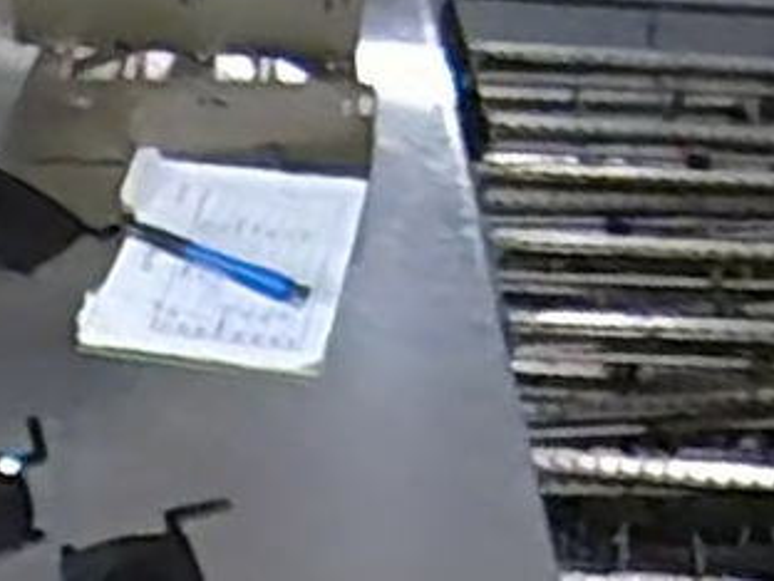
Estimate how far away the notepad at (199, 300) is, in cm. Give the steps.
Edges: (85, 294), (332, 329)
Real size ≈ 14.0 cm
Size in the image = √((332 - 85)² + (329 - 294)²) = 249 px
Focal length ≈ 1760 px
Depth = focal length × real size / size in the image = 1760 × 14.0 / 249 = 99.0 cm
